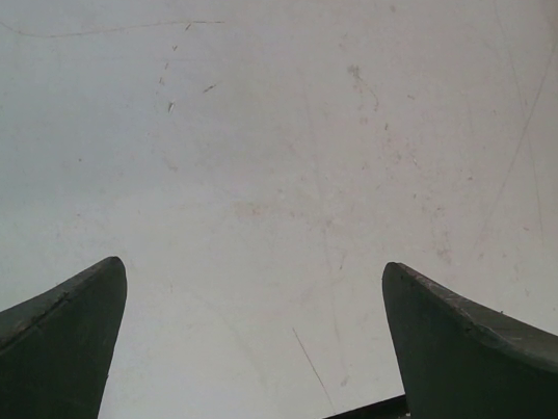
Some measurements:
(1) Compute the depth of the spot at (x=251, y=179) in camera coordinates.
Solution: 34 cm
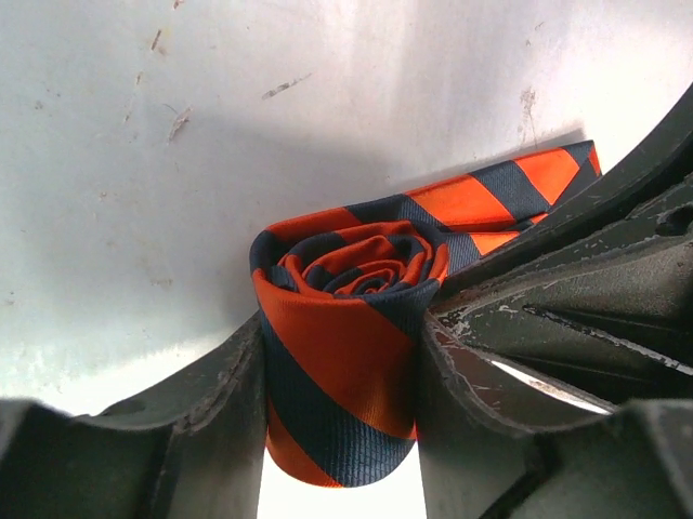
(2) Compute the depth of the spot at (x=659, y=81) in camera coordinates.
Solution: 27 cm
